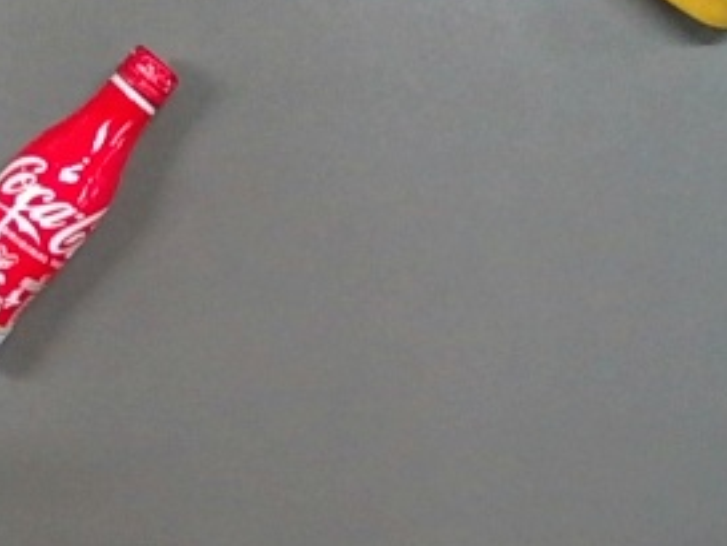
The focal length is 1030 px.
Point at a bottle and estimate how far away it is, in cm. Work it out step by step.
Location: (43, 206)
Opposite edges: (0, 176), (81, 242)
Size in pixels = √((81 − 0)² + (242 − 176)²) = 104 px
Actual size ≈ 5.0 cm
Distance from the camera = focal length × actual size / size in pixels = 1030 × 5.0 / 104 = 49.5 cm
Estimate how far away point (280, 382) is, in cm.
55.9
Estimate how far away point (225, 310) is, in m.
0.552
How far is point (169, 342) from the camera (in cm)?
55.6
